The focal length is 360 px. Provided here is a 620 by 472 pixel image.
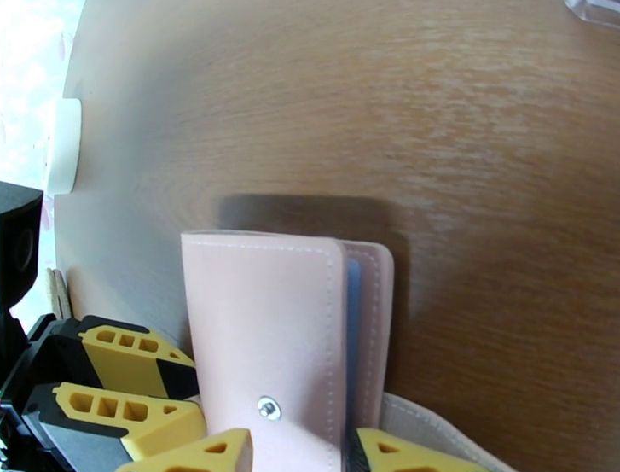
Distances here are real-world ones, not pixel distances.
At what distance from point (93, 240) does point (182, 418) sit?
0.23m

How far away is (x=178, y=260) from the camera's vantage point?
0.541 feet

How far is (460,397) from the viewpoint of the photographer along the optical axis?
0.257ft

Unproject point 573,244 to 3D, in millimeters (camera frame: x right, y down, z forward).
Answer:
(55, 1, 60)

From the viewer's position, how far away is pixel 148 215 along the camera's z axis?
186mm

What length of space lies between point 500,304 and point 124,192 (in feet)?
0.73

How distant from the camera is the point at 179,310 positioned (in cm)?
17.0

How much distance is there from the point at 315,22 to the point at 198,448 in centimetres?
12.5

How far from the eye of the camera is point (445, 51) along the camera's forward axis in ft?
0.24

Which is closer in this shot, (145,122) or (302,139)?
(302,139)

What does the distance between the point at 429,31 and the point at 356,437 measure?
0.10m

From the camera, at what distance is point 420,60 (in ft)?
0.26

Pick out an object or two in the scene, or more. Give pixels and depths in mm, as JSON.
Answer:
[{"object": "pale blue pockets", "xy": [353, 329], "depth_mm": 90}, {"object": "snap", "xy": [269, 409], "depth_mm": 104}]

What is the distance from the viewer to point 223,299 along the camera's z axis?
0.361ft

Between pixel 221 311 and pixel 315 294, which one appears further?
pixel 221 311

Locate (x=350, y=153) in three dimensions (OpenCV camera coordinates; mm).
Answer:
(11, -23, 96)

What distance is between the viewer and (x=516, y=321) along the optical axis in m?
0.07

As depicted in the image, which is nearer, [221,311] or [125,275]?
[221,311]
